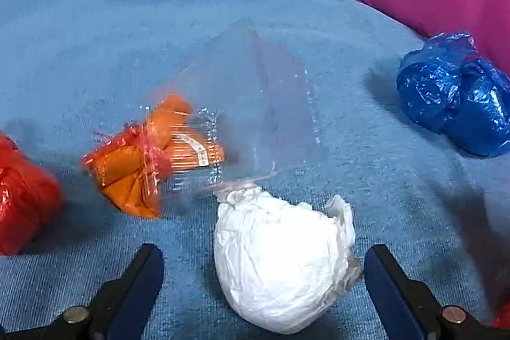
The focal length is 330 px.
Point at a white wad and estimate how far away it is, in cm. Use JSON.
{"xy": [284, 261], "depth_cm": 10.6}
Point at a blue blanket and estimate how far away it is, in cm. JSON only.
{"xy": [59, 53], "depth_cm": 24.2}
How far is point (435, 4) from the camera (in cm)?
31.3
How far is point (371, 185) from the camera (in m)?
0.184
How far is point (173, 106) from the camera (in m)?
0.176
